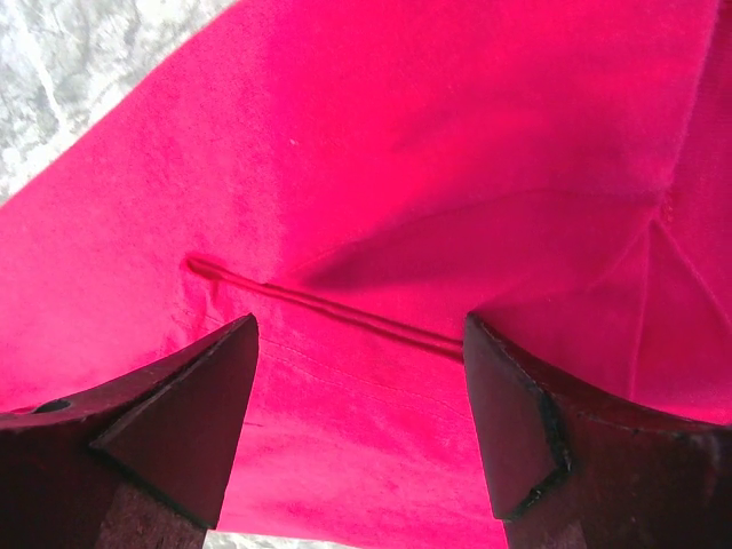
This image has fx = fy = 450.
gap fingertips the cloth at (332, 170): 5 cm
